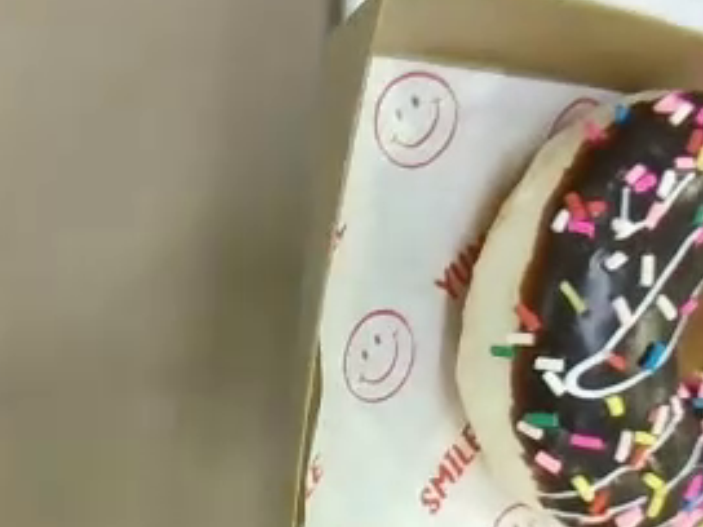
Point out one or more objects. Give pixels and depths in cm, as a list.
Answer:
- cardboard tray (575, 19): 16.5 cm
- chocolate sprinkled donut (652, 319): 16.3 cm

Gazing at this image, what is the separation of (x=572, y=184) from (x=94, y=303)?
0.562ft

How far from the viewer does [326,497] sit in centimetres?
17.2

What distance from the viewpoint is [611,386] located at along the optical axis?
0.16 m

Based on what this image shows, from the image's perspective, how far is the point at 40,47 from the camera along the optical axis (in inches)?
10.74

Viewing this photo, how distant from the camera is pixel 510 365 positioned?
0.17m

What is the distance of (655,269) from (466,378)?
0.04 meters

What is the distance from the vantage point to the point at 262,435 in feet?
0.98

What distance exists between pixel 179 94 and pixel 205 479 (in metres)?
0.12

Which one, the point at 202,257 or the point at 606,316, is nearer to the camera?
the point at 606,316

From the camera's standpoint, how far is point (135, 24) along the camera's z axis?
0.28 m

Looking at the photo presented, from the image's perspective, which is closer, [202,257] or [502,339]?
[502,339]

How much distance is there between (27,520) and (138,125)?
0.426 ft

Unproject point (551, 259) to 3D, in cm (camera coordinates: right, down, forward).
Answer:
(3.4, -0.1, 15.8)

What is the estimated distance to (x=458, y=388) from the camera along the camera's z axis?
17.7 centimetres

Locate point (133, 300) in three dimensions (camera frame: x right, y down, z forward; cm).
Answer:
(-6.7, 1.1, 28.5)

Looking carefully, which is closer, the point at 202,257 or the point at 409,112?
the point at 409,112

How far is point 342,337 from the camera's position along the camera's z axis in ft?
0.56
